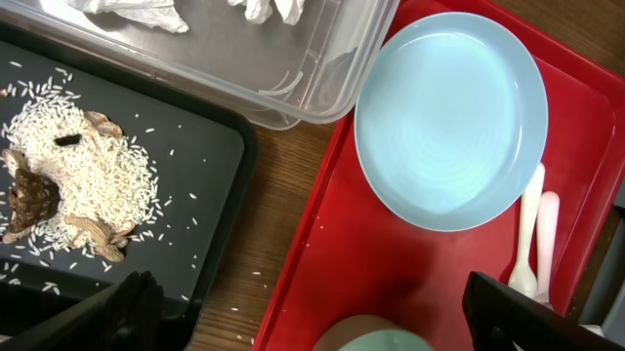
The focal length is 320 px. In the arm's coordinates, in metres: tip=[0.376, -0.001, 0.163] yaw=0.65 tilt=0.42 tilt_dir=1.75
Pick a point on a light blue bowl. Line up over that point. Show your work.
Light blue bowl: pixel (452, 103)
Where the gripper would land: (270, 199)
Offset right in the picture ≈ 0.162 m
Offset up in the picture ≈ 0.084 m
Picture right, in the arm's axes = (cos(yaw), sin(yaw)) = (cos(0.65), sin(0.65)) = (0.796, 0.605)
Picture up, in the arm's axes = (-sin(yaw), cos(yaw)) = (-0.605, 0.796)
Move = offset right × picture right + offset up × picture up = 0.162 × (0.796, 0.605) + 0.084 × (-0.605, 0.796) = (0.078, 0.165) m
Target = tip + move = (0.376, -0.001) + (0.078, 0.165) = (0.454, 0.164) m
Distance to move = √(0.078² + 0.165²) = 0.183 m
Lined up to begin with (within 0.02 m)? 0.183 ≥ 0.02, so no
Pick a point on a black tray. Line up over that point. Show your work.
Black tray: pixel (216, 136)
Where the gripper would land: (270, 199)
Offset right in the picture ≈ -0.043 m
Offset up in the picture ≈ 0.051 m
Picture right, in the arm's axes = (cos(yaw), sin(yaw)) = (cos(0.65), sin(0.65)) = (0.796, 0.605)
Picture up, in the arm's axes = (-sin(yaw), cos(yaw)) = (-0.605, 0.796)
Move = offset right × picture right + offset up × picture up = -0.043 × (0.796, 0.605) + 0.051 × (-0.605, 0.796) = (-0.065, 0.015) m
Target = tip + move = (0.376, -0.001) + (-0.065, 0.015) = (0.311, 0.014) m
Distance to move = √((-0.065)² + 0.015²) = 0.067 m
Lined up to begin with (within 0.02 m)? 0.067 ≥ 0.02, so no
